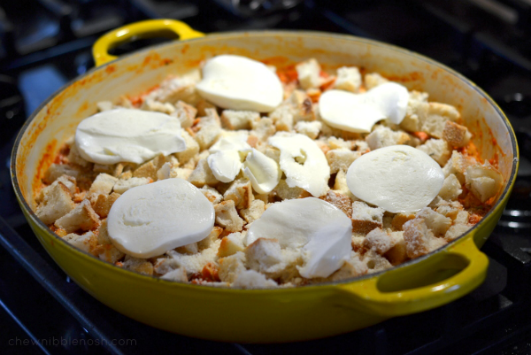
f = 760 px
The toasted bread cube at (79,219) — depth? Around 49.1 centimeters
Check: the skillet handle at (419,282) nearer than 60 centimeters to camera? Yes
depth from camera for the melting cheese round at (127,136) Around 55.1 centimeters
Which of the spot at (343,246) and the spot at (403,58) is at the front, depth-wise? The spot at (343,246)
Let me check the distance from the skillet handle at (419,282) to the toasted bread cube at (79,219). Around 21.8 centimeters
